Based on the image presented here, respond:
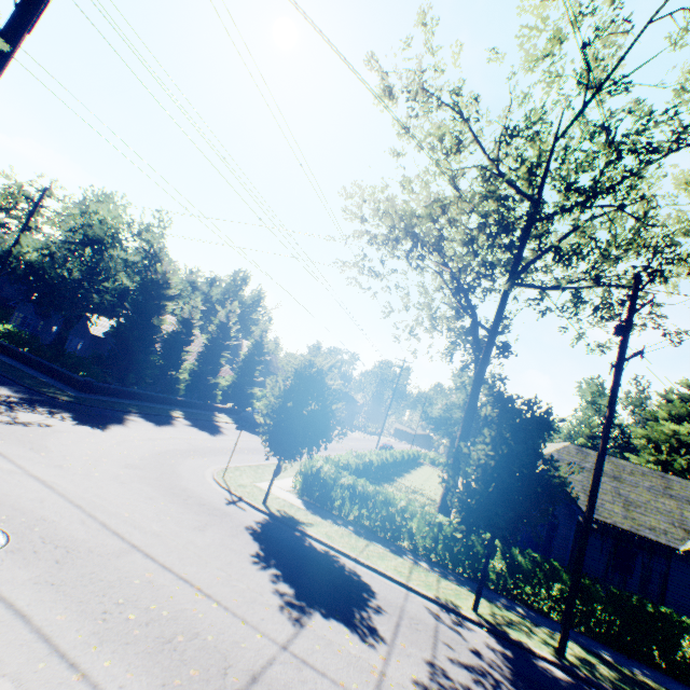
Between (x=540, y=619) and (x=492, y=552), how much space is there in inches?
159

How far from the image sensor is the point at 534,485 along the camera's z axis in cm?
994

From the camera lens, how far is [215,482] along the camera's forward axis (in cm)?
1419

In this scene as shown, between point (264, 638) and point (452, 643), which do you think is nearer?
point (264, 638)

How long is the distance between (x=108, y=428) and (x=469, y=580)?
1705cm

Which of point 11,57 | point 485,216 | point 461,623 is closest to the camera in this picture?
point 11,57

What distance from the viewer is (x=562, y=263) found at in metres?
16.2

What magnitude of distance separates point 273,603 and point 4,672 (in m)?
4.60

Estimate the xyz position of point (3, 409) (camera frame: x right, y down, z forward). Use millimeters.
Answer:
(-13862, 2606, 14016)

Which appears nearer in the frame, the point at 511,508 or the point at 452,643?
the point at 452,643

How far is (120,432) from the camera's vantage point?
53.7 ft

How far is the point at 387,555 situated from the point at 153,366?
22186 mm

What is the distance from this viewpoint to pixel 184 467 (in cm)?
1473

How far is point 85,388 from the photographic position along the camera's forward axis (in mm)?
21922

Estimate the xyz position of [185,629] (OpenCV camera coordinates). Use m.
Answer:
(-2.83, 5.06, 6.15)

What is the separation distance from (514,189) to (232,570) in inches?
684

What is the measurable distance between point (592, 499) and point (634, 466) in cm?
1962

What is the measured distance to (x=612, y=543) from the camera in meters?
20.1

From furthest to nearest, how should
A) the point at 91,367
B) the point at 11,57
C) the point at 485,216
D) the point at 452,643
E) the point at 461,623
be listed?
the point at 91,367
the point at 485,216
the point at 461,623
the point at 452,643
the point at 11,57

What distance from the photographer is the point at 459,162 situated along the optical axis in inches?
704

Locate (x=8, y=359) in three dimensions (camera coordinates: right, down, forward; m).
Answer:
(-23.27, 1.01, 23.83)

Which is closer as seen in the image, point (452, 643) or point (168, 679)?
point (168, 679)

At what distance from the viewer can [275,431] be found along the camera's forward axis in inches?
535
